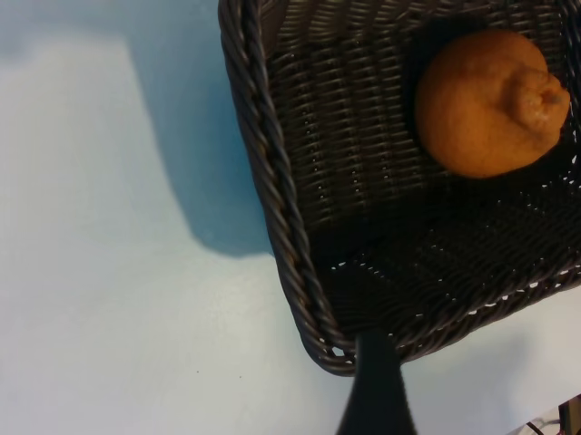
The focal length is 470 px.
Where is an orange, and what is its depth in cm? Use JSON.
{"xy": [490, 103], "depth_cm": 27.6}
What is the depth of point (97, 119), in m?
0.27
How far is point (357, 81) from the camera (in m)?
0.30
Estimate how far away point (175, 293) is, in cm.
30.6
